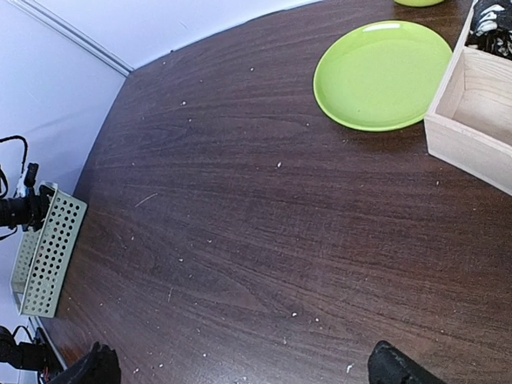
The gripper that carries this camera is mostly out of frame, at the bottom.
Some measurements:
Give me the fingertip distance to the green plate near <377, 78>.
around 28.5cm
left or right of the jaws: the wooden box near <468, 119>
right
How far ahead along the tool axis is the wooden box near <468, 119> from the TCP?
around 14.3cm
My camera shows the wooden box near <468, 119>; should I move up or down in this frame to point straight at it?
up
